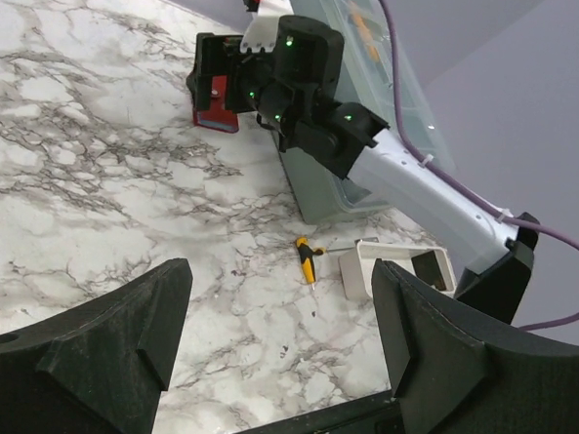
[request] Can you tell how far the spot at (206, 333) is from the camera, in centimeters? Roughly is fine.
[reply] 51 centimeters
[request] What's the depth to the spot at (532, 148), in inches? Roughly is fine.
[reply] 32 inches
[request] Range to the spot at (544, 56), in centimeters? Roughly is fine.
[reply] 81 centimeters
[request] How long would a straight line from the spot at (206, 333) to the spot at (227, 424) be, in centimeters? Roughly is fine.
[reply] 12 centimeters
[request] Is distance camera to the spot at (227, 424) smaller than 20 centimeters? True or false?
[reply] False
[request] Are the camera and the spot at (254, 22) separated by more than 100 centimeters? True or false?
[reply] False
